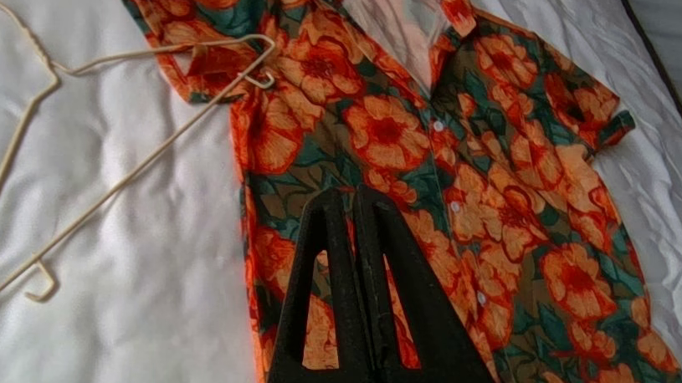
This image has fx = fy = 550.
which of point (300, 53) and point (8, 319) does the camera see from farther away point (300, 53)
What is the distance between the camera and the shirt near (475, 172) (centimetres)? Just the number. 63.8
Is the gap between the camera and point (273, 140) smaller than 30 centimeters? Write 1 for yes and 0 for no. 0
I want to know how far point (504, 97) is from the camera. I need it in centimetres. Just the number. 73.3
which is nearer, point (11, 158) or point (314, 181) point (11, 158)
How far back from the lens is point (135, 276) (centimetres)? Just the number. 40.9
